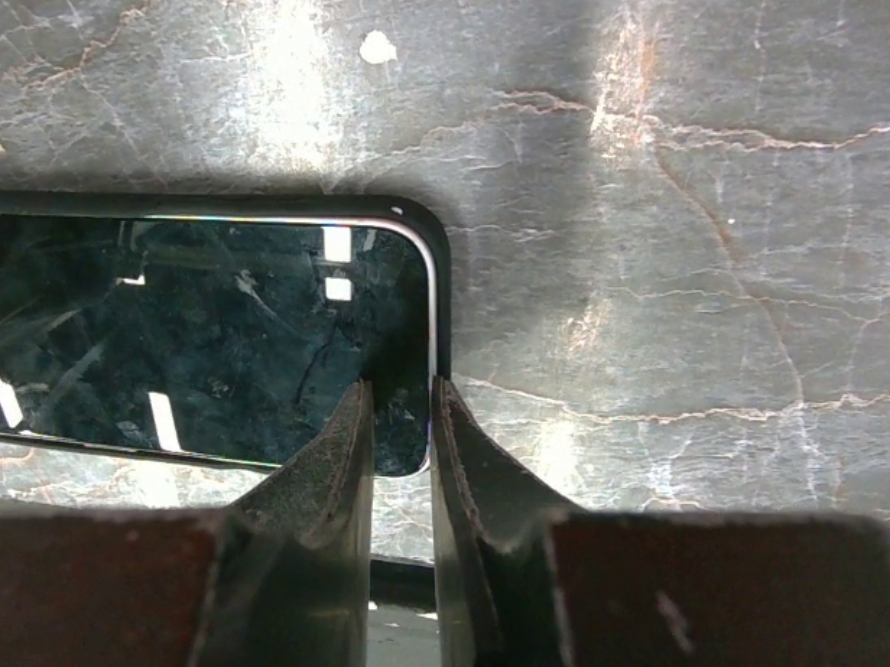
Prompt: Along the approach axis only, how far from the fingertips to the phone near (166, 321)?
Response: 17 mm

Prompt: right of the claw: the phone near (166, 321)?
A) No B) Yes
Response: A

